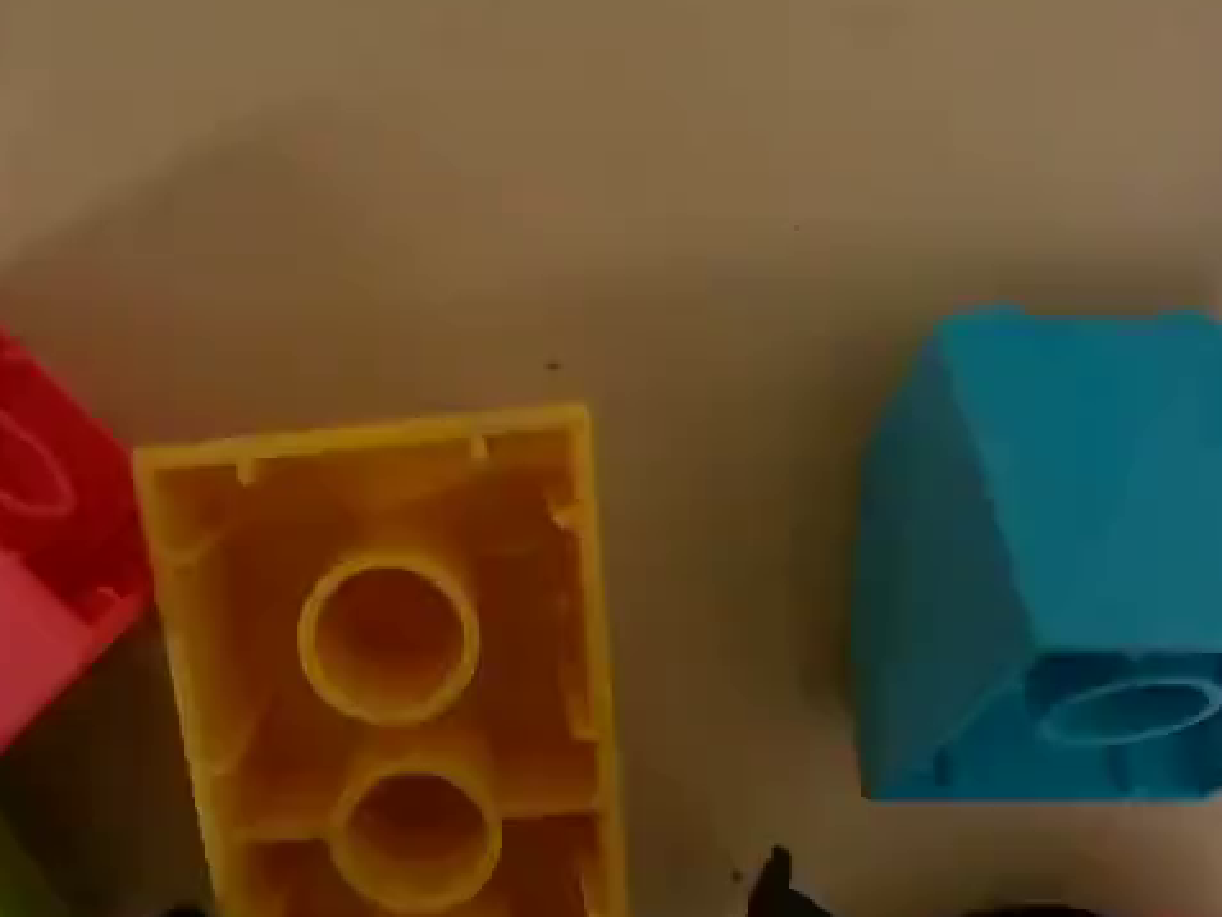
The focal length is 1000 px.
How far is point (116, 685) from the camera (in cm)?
9.8
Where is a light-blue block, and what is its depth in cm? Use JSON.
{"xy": [1067, 557], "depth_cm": 6.9}
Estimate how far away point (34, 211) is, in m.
0.088
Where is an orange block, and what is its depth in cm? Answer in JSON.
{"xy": [385, 587], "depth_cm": 7.8}
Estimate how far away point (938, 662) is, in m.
0.079
